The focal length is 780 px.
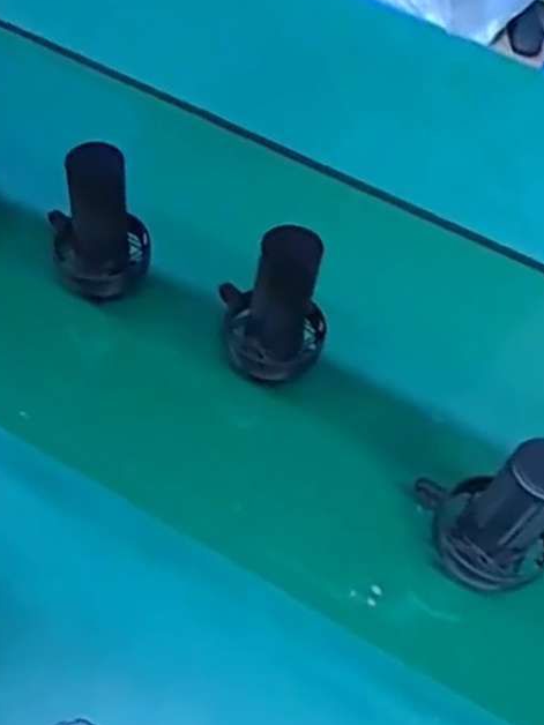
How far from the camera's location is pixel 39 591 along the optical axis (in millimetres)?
640

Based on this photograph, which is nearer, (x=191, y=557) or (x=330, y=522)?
(x=191, y=557)

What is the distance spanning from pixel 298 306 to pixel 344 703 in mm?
354

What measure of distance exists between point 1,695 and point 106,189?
475mm

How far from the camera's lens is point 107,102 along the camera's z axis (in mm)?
1074

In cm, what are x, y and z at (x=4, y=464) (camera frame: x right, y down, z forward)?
(-25.9, 10.0, 71.5)

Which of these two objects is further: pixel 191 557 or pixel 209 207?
pixel 209 207

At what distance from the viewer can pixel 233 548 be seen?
835 millimetres

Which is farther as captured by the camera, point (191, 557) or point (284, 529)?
point (284, 529)

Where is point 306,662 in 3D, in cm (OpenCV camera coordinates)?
(2.7, 25.4, 64.6)

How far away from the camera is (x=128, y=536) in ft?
2.25

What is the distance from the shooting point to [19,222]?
2.811 feet

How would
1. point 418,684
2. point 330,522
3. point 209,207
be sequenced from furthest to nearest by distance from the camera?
point 209,207
point 330,522
point 418,684

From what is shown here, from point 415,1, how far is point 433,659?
1.28 m

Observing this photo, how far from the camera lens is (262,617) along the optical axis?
661mm

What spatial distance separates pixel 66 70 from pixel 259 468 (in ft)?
2.02

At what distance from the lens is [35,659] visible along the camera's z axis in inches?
23.78

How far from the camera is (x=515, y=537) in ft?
2.11

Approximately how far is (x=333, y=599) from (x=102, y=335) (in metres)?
0.40

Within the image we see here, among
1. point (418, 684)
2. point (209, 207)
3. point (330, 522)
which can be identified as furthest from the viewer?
point (209, 207)

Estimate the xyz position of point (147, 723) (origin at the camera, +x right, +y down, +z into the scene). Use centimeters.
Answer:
(-10.0, 29.0, 59.2)

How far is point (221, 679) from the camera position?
62.1cm

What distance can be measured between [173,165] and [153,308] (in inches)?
11.87
